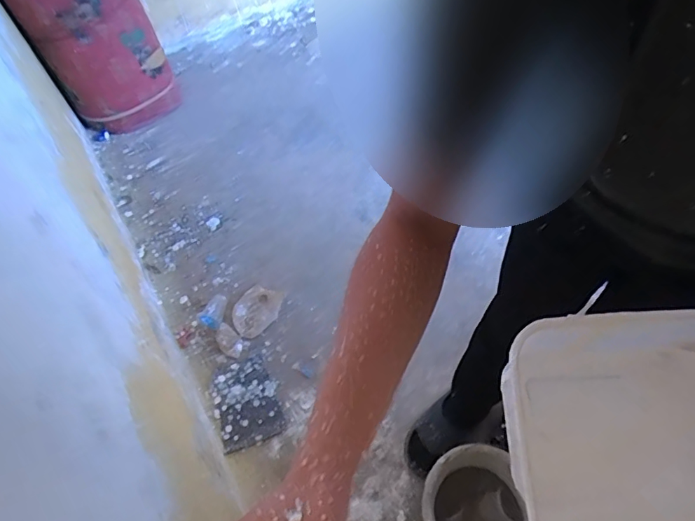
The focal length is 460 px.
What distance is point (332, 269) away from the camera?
1421mm

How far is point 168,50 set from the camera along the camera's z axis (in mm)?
1874

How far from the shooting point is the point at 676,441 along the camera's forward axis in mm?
273

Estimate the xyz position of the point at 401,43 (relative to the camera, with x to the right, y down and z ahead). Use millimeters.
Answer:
(258, -1032, 2188)

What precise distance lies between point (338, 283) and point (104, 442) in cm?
112.9

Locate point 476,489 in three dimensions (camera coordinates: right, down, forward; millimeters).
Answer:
(288, 512, 1030)

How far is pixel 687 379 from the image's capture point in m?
0.29

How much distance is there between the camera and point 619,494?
25.9cm

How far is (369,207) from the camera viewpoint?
59.69 inches

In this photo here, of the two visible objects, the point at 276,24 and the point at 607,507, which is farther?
the point at 276,24

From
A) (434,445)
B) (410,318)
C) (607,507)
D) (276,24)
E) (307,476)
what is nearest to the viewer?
(607,507)

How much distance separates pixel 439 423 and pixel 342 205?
2.494ft

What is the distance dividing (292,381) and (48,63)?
1.18 metres

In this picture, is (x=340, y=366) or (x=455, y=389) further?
(x=455, y=389)

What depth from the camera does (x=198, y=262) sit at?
1422 mm

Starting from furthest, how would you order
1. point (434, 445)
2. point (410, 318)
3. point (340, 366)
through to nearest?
point (434, 445)
point (410, 318)
point (340, 366)

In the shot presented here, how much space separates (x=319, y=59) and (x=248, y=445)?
1.56m

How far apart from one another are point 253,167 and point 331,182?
293 millimetres

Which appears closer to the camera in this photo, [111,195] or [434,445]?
[434,445]

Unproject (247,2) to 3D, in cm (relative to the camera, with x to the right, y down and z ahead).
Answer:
(-44.1, -114.0, 203.1)

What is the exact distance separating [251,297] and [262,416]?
13.35 inches

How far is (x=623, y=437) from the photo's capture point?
0.28 meters

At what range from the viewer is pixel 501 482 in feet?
3.40
